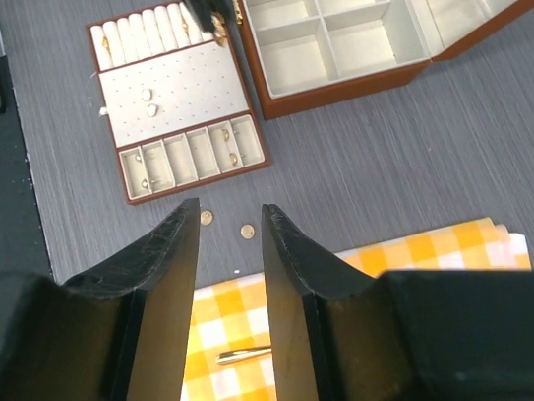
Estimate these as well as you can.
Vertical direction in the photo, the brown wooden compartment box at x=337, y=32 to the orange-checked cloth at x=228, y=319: down.
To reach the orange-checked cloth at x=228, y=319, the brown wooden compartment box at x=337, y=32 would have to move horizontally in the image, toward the left.
